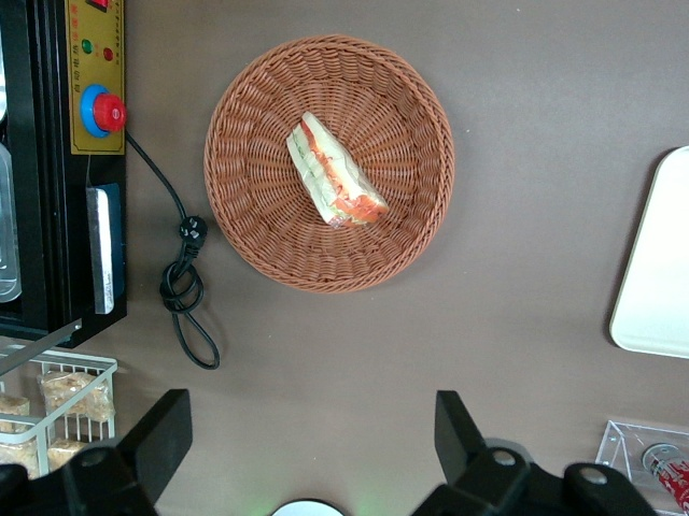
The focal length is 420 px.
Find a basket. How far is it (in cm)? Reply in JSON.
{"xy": [369, 97], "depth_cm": 49.6}
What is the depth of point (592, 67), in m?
0.481
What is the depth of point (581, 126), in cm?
49.7
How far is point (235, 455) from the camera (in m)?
0.655
